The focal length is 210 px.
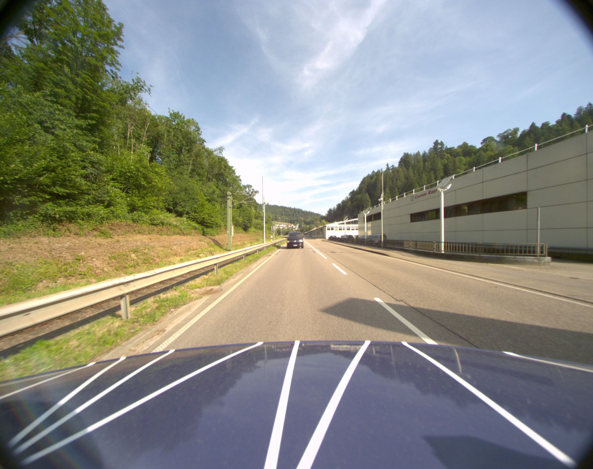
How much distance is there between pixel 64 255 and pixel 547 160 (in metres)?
29.0

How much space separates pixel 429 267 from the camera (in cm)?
924

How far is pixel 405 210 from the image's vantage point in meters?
30.9

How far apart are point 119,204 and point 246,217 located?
35473 mm

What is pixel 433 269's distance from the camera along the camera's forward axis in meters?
8.85

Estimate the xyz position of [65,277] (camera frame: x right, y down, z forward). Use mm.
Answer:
(-11013, 1908, 9890)

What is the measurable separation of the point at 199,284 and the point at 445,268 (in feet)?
32.3

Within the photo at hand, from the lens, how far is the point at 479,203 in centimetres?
1851

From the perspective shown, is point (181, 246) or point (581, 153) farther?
point (181, 246)

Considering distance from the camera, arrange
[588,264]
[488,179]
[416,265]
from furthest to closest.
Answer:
[488,179]
[588,264]
[416,265]

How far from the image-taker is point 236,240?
127ft

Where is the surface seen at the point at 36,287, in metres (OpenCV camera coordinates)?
(-10.72, 2.08, 8.55)

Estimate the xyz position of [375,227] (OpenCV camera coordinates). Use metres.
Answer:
(15.81, -1.99, 42.57)

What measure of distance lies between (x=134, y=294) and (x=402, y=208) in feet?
113

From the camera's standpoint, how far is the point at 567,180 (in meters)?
12.3

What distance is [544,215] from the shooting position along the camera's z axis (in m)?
13.5

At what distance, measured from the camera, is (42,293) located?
28.2 ft

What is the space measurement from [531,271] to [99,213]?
25.1 metres

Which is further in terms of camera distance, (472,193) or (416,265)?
(472,193)

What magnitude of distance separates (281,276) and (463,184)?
20875mm

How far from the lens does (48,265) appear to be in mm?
9766

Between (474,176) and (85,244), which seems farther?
(474,176)

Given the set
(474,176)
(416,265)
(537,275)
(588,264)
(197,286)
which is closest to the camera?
(197,286)
